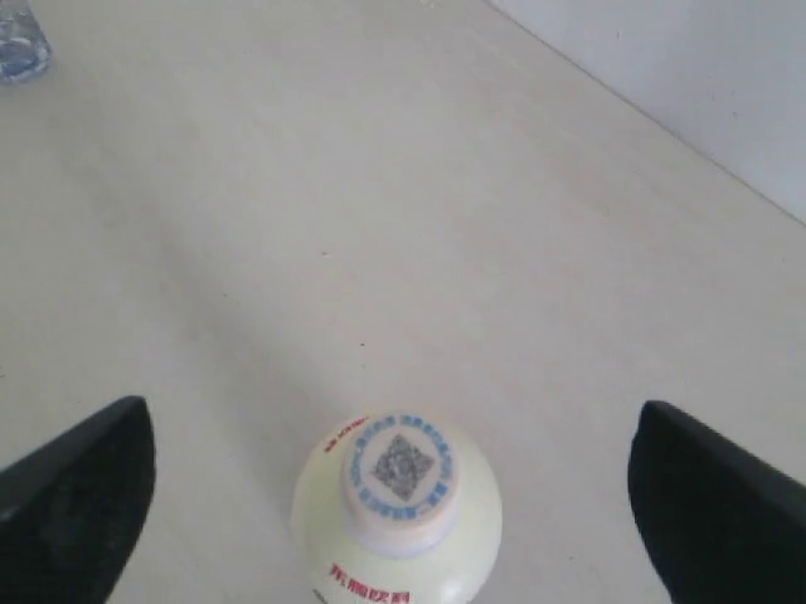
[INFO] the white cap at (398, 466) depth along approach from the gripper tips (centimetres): 2.1
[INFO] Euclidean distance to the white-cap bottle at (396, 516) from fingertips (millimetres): 31
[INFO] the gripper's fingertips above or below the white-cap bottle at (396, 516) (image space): above
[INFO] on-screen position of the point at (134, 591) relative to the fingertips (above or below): below
